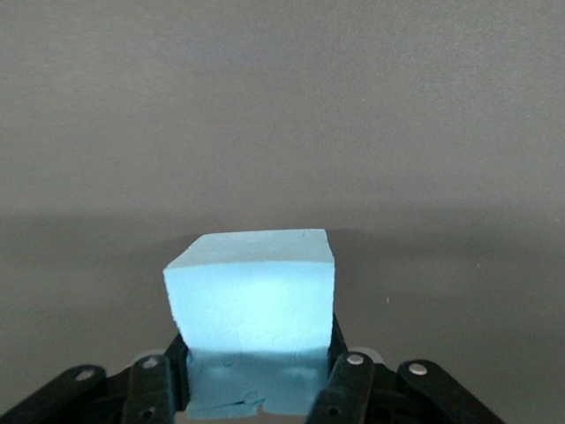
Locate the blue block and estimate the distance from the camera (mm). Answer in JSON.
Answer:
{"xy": [252, 305], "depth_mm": 121}

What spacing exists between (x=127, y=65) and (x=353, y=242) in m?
0.162

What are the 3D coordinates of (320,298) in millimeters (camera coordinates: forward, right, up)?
(122, 13, -29)

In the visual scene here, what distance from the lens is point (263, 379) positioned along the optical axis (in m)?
0.126

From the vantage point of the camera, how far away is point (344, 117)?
19.2 centimetres

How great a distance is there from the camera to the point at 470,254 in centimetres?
21.0

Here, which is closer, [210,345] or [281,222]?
[210,345]

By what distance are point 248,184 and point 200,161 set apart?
0.030 metres

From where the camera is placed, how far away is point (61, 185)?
0.198 m

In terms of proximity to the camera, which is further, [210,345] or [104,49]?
[104,49]

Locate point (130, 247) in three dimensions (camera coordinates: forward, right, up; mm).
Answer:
(208, -95, -19)

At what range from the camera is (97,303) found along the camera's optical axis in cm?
21.4

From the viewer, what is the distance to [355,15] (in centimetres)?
18.1

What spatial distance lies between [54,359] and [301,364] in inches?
7.46

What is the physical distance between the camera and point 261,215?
0.203m

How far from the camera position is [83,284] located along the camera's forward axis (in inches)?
8.32

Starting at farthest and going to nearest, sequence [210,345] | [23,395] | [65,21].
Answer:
[23,395], [65,21], [210,345]

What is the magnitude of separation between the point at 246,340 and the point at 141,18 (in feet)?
0.563
